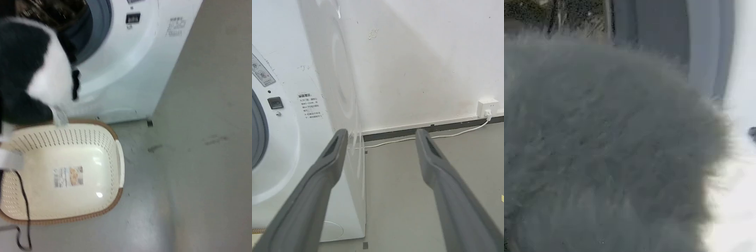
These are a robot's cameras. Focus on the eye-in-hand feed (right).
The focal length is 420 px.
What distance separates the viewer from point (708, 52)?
24.8 cm

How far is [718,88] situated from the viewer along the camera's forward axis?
0.263m

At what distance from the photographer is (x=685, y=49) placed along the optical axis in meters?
0.246

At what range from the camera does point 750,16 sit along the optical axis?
0.855 feet
